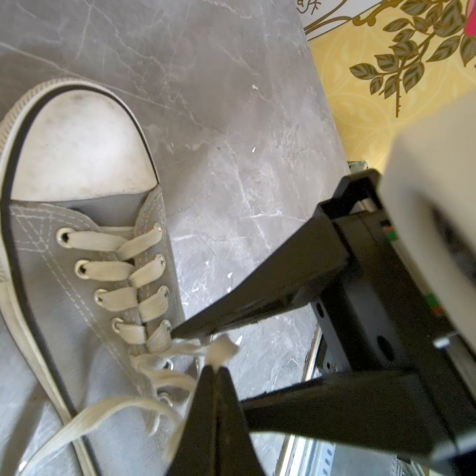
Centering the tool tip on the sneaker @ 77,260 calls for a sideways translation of 6.2 centimeters to the left.
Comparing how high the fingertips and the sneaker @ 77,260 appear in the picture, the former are lower.
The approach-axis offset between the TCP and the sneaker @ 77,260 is 4.3 centimeters.
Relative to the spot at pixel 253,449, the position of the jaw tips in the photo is higher.
